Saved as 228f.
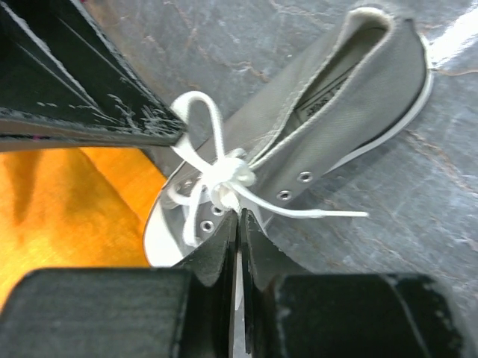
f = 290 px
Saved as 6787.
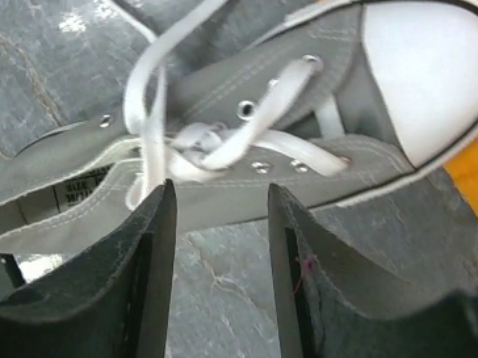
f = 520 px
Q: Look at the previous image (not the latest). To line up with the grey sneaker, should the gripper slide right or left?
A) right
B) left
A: A)
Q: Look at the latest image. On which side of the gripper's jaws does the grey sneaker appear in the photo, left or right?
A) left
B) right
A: B)
